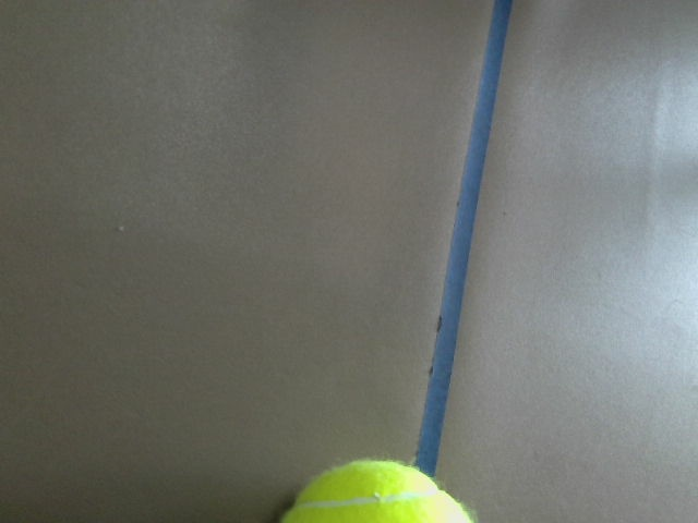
Question: From where this photo was taken, how far away is the surface at (319, 169)? In millimetres, please.
Answer: I'd estimate 206 mm.

Question: Checking: how far is the surface at (553, 25) from my camera right now? In millimetres, please.
Answer: Around 270 mm.

Question: What distance is the surface at (145, 287) from the camera at? In millimetres, please.
Answer: Roughly 175 mm from the viewpoint.

